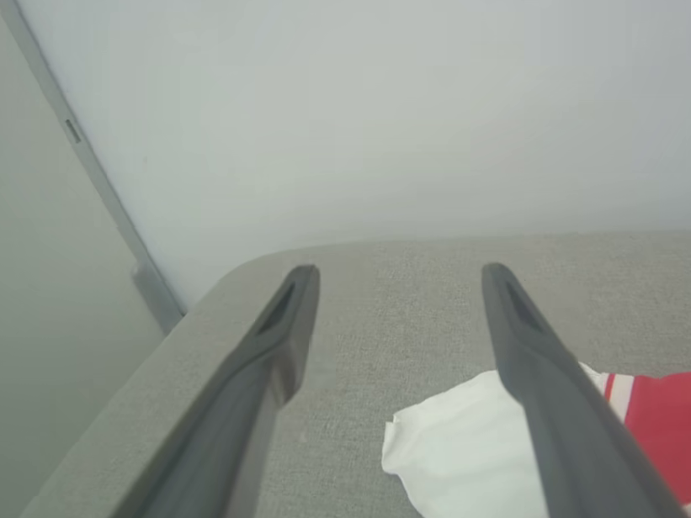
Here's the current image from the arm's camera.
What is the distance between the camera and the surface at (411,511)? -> 226 millimetres
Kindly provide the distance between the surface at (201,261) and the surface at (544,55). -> 711 millimetres
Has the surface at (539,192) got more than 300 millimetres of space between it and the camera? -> Yes
